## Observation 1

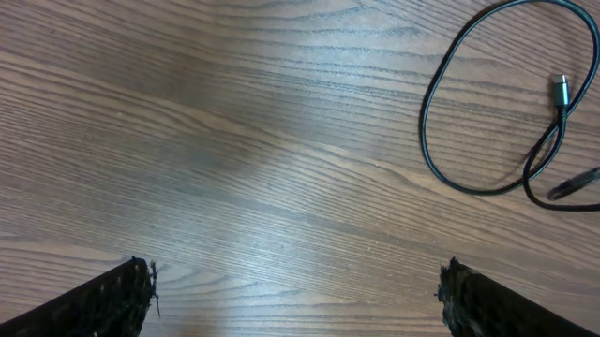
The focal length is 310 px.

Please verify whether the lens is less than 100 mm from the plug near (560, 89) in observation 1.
no
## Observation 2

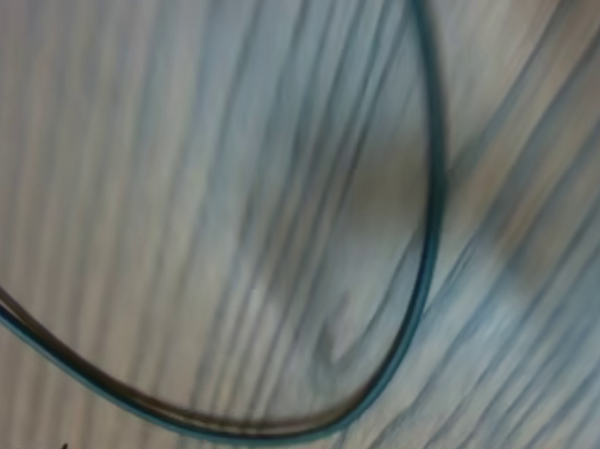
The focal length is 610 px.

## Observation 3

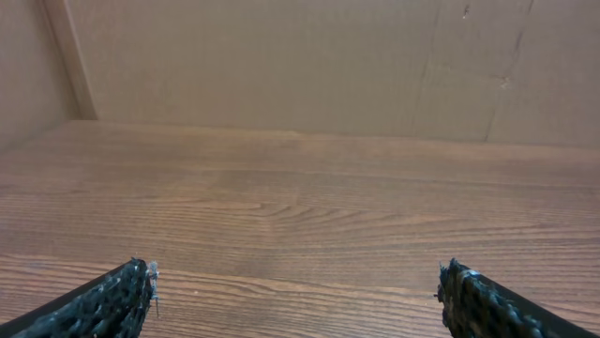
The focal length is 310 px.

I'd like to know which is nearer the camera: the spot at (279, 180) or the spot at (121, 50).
the spot at (279, 180)
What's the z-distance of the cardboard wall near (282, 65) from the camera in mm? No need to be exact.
around 569 mm
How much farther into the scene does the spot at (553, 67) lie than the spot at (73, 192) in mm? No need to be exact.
around 100 mm
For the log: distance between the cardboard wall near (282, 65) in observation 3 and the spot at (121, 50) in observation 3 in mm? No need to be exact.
around 315 mm
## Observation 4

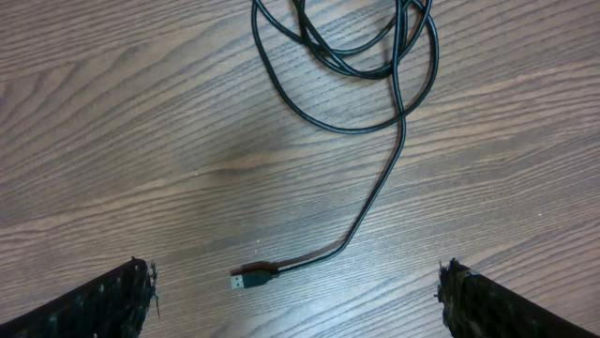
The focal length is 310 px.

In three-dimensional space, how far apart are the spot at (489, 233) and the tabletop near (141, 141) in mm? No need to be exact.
around 355 mm
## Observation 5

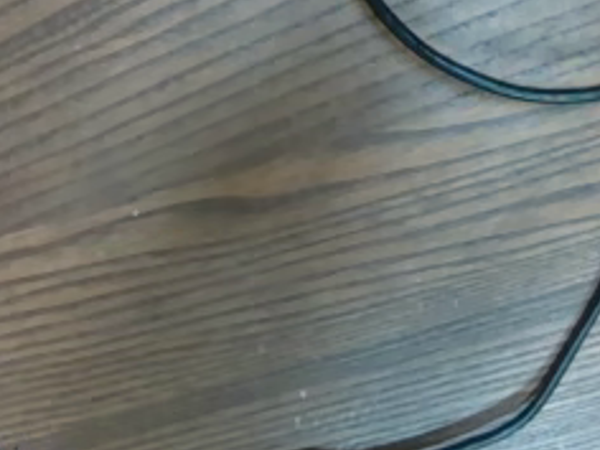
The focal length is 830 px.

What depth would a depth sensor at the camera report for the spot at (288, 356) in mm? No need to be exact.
around 304 mm
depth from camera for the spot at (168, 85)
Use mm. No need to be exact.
around 287 mm
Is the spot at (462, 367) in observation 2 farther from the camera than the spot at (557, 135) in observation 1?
no
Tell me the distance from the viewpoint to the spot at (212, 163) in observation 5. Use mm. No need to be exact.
around 292 mm
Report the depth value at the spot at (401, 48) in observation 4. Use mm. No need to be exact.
around 272 mm
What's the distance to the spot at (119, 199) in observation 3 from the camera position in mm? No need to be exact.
around 415 mm
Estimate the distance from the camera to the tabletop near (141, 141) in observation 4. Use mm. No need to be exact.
around 279 mm
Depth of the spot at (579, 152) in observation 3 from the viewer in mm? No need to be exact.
around 557 mm
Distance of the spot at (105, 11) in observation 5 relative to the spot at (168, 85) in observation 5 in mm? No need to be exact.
around 31 mm
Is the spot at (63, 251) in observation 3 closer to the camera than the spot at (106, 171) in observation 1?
no
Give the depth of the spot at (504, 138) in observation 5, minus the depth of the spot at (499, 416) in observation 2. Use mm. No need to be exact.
125 mm
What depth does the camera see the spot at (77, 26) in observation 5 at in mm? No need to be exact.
around 286 mm
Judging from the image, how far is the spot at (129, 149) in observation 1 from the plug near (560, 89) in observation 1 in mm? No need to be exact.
around 398 mm
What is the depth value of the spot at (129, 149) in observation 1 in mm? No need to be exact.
around 264 mm
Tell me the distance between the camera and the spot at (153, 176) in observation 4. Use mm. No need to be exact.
around 285 mm
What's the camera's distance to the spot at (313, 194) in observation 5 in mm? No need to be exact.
around 290 mm
